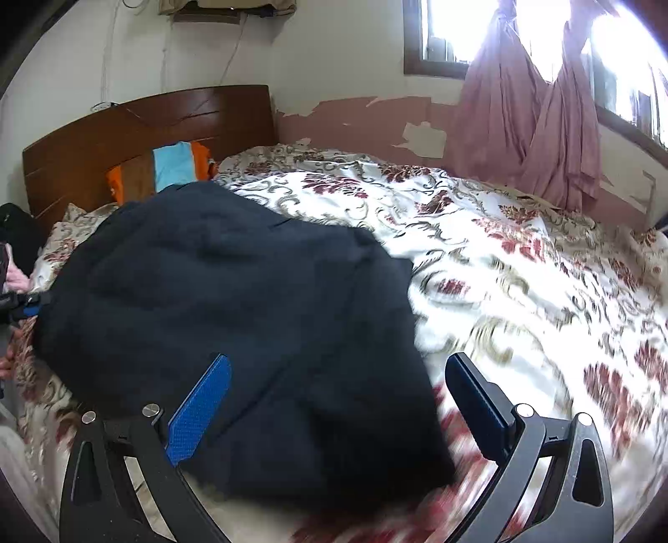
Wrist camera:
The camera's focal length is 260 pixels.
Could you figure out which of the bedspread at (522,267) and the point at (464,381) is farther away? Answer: I think the bedspread at (522,267).
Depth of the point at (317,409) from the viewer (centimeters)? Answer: I'd estimate 14.2 cm.
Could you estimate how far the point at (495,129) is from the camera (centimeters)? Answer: Depth: 71.9 cm.
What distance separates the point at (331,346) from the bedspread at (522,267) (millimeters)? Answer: About 266 mm.
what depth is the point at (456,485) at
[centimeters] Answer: 10.5 cm, roughly.
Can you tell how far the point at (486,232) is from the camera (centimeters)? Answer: 33.9 cm.
